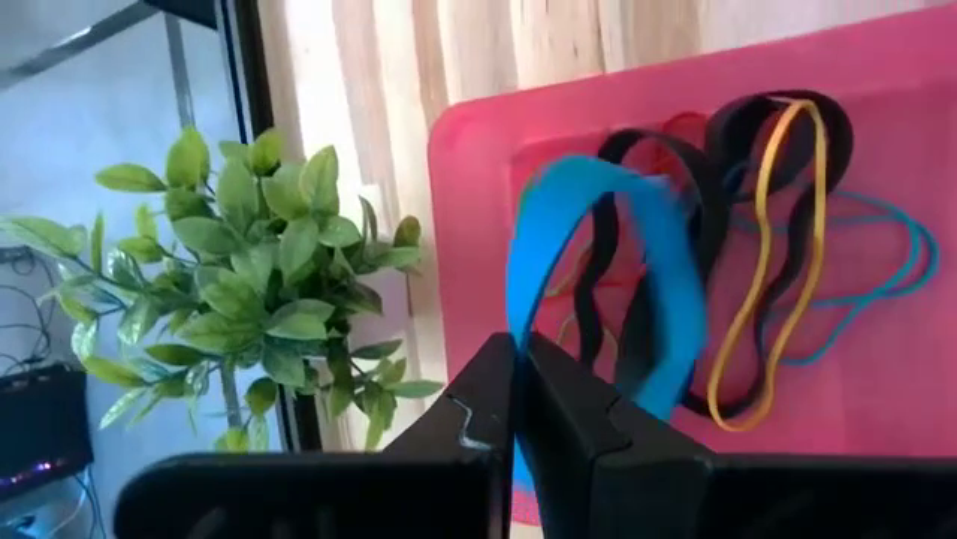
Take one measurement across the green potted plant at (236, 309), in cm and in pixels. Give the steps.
Real span: about 15.8 cm
Opposite edges: (96, 377), (417, 222)
Span in pixels = sqrt((417 - 96)^2 + (377 - 222)^2) = 356 px
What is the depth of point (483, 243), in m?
0.259
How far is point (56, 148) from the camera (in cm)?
208.2
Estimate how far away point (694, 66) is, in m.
0.221
